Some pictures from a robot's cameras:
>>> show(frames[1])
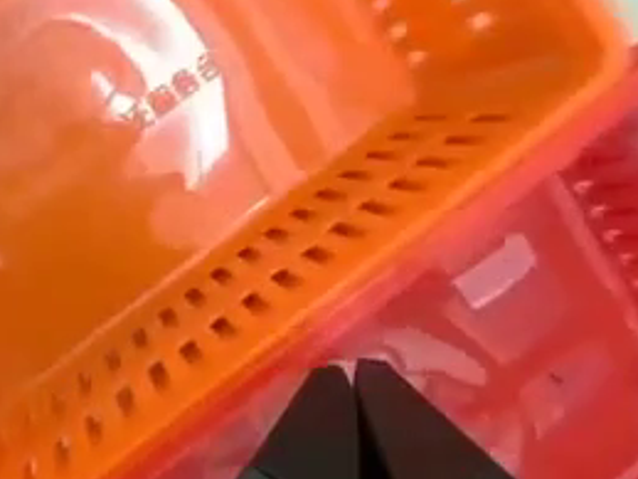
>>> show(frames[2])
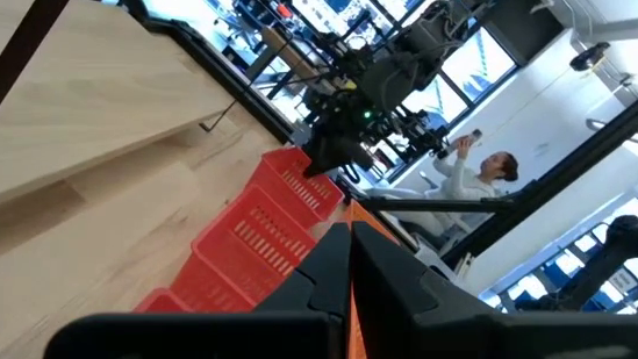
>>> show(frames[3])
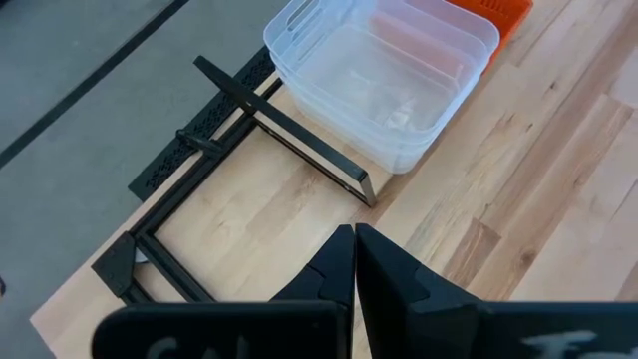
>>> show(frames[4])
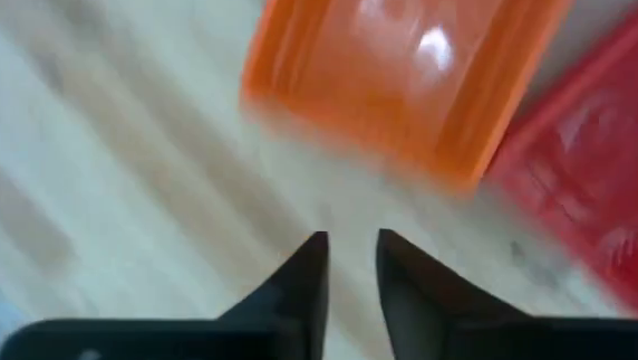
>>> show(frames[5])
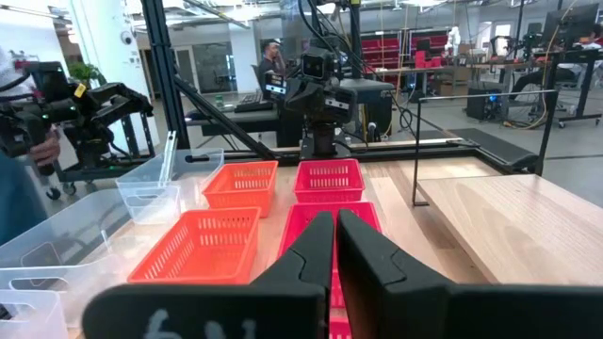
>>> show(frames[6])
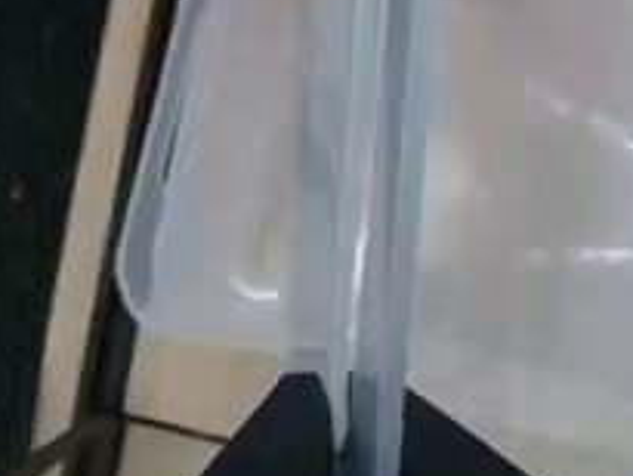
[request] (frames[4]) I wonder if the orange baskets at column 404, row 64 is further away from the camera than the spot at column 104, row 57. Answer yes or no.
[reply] No.
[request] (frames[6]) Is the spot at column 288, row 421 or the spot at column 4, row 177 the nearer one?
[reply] Of the two, the spot at column 288, row 421 and the spot at column 4, row 177, the one nearest the camera is the spot at column 288, row 421.
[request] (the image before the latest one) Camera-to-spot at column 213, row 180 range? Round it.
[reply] The z-distance from the camera to the spot at column 213, row 180 is 57cm.
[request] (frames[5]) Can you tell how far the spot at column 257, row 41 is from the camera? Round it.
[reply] Looking through the camera, the spot at column 257, row 41 is about 372cm away.
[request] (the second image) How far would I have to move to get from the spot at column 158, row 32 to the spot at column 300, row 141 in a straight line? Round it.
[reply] The vector from the spot at column 158, row 32 to the spot at column 300, row 141 has a length of 33cm.
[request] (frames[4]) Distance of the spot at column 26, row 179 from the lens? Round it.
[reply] The spot at column 26, row 179 lies at roughly 32cm from the camera.
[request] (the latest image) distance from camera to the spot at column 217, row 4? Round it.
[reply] The z-distance from the camera to the spot at column 217, row 4 is 31cm.
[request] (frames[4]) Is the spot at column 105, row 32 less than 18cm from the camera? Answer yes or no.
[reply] No.
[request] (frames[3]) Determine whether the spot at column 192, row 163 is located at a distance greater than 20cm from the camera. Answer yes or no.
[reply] Yes.
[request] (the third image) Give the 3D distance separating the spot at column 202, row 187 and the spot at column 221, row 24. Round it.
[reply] distance from the spot at column 202, row 187 to the spot at column 221, row 24 is roughly 150cm
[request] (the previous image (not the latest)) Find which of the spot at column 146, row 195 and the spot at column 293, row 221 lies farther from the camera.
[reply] Measured from the camera, the farther of the spot at column 146, row 195 and the spot at column 293, row 221 is the spot at column 146, row 195.
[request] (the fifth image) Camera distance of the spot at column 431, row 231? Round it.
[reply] The camera is separated from the spot at column 431, row 231 by 45cm.
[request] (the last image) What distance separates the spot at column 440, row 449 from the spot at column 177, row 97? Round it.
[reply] The segment joining the spot at column 440, row 449 and the spot at column 177, row 97 has a length of 25cm.
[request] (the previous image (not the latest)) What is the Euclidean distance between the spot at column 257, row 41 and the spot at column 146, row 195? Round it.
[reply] As the crow flies, the spot at column 257, row 41 to the spot at column 146, row 195 is 359cm.
